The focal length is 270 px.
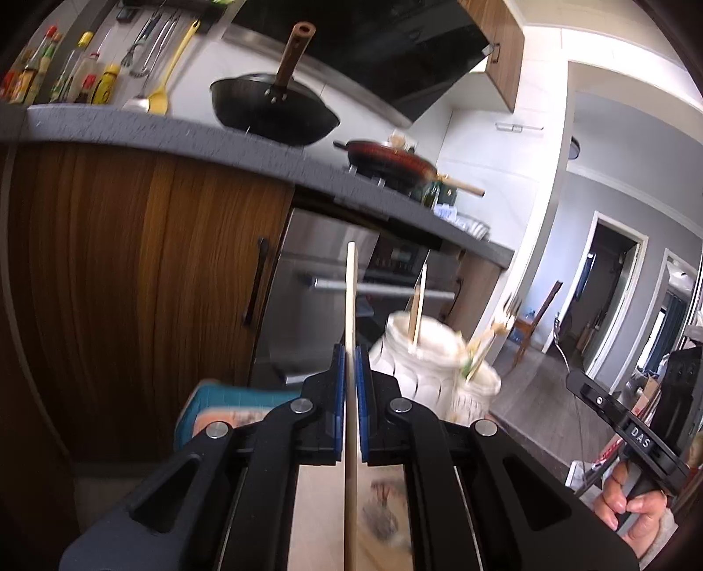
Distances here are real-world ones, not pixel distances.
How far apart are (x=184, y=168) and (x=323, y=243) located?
10.32 inches

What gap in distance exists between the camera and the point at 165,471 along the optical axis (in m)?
0.04

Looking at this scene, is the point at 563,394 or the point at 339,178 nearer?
the point at 339,178

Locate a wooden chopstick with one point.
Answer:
[349, 298]

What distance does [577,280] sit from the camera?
253.0 centimetres

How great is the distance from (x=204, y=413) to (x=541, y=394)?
2413 millimetres

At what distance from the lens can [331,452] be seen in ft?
0.21

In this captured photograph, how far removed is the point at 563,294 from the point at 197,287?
380.4cm

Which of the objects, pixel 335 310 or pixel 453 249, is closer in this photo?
pixel 335 310

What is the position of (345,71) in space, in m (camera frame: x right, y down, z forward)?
(-0.010, -0.803, 0.766)

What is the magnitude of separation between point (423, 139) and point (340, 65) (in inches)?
25.44

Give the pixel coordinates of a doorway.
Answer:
(611,285)

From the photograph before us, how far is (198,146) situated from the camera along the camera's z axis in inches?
10.06

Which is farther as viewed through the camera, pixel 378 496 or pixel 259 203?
pixel 259 203

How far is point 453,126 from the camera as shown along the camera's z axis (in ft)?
4.11

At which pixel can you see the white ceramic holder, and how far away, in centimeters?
[422, 364], 20.4 centimeters

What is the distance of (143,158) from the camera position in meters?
0.23

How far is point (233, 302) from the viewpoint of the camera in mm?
406

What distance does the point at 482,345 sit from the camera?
309 millimetres

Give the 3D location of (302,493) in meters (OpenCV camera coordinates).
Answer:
(-0.040, 0.184, 0.189)
